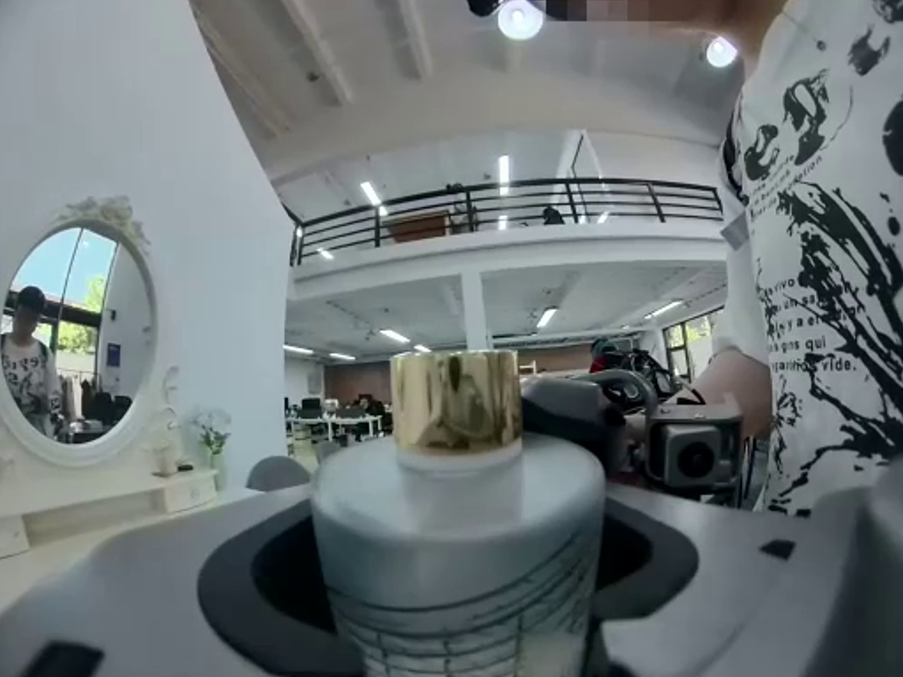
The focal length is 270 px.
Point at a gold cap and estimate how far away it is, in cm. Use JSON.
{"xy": [455, 405], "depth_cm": 6.9}
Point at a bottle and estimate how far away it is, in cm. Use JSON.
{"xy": [460, 534], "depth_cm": 5.1}
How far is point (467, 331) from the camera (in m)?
2.86
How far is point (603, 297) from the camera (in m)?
4.04
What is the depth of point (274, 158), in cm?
359.4
